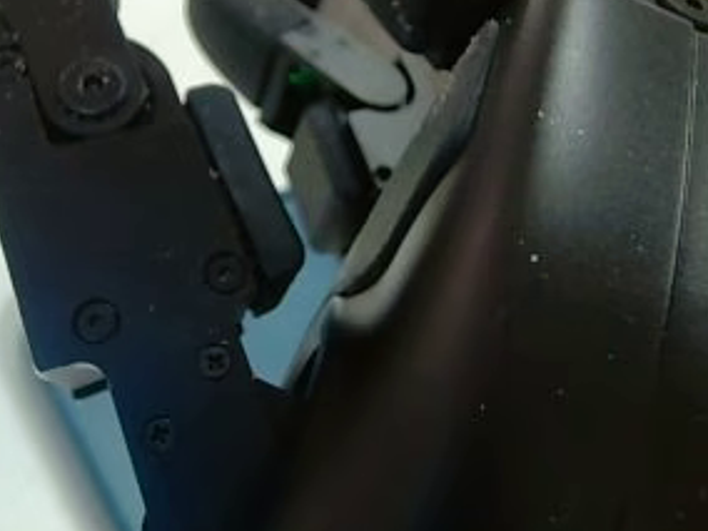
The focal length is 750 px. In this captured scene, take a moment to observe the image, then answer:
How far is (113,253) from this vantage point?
7.0 cm

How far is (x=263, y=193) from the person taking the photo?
0.253 ft

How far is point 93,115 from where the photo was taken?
0.232 ft

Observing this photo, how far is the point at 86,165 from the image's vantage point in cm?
7.1

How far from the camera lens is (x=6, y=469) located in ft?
0.87

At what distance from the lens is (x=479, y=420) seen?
5.4 centimetres

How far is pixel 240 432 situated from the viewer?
7.0cm

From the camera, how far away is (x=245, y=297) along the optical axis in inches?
2.85
